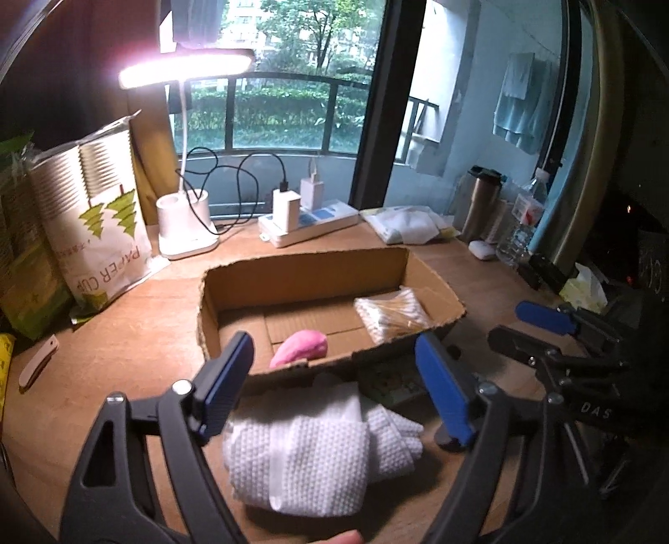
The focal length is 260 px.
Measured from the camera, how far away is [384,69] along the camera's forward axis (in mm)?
439

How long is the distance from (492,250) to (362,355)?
0.435 metres

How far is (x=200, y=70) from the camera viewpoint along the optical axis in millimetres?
188

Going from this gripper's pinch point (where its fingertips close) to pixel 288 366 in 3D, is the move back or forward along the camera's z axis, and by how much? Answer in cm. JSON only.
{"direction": "forward", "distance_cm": 4.7}

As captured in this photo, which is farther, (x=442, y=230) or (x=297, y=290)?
(x=442, y=230)

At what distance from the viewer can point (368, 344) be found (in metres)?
0.286

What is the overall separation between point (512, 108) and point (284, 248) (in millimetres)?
1927

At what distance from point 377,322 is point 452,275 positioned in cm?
22.7

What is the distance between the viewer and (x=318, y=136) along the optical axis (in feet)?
1.800

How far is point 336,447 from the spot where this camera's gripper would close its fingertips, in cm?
9.8

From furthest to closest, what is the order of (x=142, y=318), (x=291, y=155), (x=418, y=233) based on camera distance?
(x=291, y=155), (x=418, y=233), (x=142, y=318)

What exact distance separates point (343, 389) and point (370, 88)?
1.990ft

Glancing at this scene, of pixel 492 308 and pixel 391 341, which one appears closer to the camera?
pixel 391 341

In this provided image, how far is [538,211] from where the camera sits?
38.9cm

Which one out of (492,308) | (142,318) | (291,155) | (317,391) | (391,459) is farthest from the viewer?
(291,155)

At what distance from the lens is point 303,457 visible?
0.148 m

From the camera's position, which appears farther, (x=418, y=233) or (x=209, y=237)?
(x=418, y=233)

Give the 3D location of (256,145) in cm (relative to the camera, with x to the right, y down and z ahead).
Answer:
(-17.2, -28.0, 51.2)

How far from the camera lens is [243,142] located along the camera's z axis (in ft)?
1.628

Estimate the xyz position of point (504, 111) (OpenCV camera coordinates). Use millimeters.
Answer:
(1271, -1171, 1289)

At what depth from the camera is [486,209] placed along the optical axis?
0.478 metres

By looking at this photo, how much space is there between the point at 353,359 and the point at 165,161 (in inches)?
16.00

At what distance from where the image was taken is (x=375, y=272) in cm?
33.7

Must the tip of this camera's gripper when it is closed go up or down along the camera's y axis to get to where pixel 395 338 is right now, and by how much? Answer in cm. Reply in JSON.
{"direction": "down", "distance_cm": 2.4}

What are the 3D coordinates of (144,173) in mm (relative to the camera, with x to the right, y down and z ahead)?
(-325, -168, 330)

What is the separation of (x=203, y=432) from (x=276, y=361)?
0.130 meters

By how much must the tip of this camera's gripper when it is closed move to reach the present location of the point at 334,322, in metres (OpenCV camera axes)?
(0.003, 0.028, 0.171)
